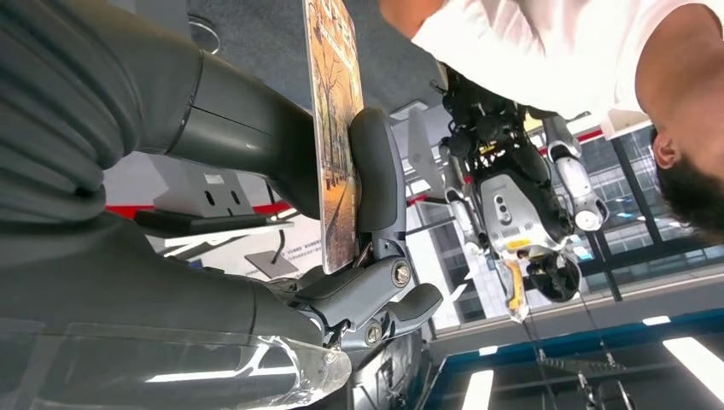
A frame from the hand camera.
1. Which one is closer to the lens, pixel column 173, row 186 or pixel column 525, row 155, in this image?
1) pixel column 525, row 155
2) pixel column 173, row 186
2
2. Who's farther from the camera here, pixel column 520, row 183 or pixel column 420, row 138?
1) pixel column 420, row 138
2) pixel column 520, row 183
1
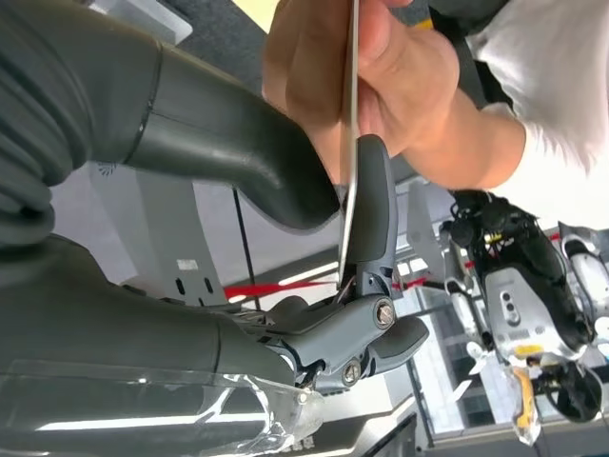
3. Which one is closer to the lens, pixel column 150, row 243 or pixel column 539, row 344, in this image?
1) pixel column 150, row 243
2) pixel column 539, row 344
1
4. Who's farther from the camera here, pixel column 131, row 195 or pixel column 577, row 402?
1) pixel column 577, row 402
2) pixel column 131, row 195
1
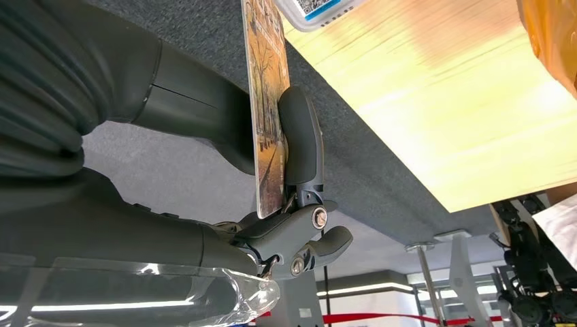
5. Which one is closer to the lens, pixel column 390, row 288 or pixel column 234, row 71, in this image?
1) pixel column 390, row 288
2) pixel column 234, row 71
2
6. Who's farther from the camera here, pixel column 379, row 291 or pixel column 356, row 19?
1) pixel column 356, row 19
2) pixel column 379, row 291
2
